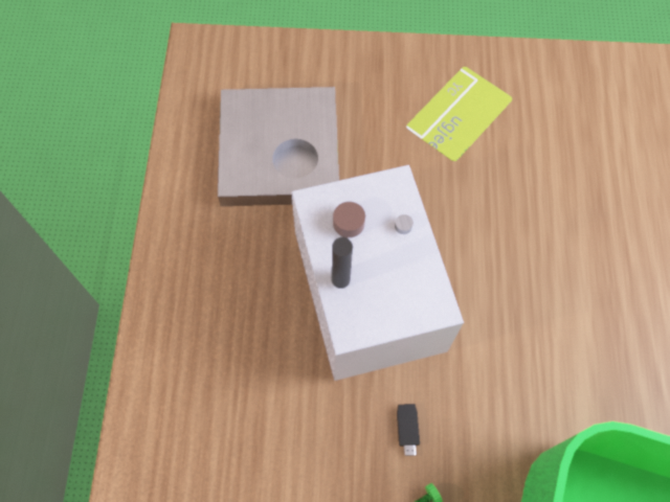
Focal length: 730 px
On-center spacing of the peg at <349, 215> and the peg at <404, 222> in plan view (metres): 0.039
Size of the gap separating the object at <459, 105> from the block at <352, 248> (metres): 0.065
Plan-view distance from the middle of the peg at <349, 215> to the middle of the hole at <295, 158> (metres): 0.094
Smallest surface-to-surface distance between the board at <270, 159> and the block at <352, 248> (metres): 0.017
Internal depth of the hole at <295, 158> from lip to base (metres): 0.012
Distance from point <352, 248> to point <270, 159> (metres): 0.179
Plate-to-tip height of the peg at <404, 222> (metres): 0.007
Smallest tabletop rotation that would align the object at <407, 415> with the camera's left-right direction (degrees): 88
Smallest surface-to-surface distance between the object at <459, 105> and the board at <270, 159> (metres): 0.061
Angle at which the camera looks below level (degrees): 67
